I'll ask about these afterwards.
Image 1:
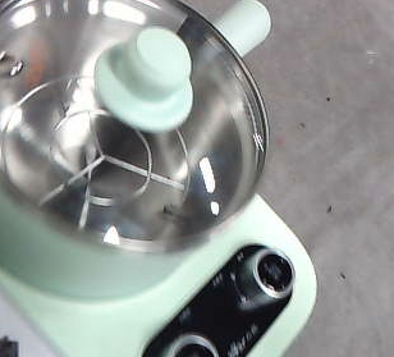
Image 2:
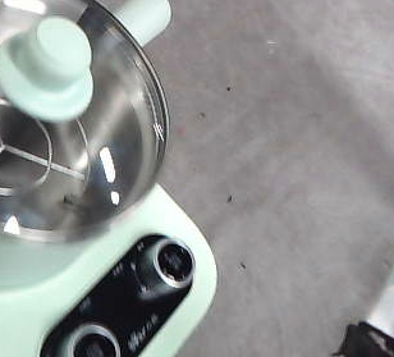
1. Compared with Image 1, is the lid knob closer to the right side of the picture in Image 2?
no
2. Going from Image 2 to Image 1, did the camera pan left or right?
left
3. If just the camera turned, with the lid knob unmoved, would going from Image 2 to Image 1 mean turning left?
yes
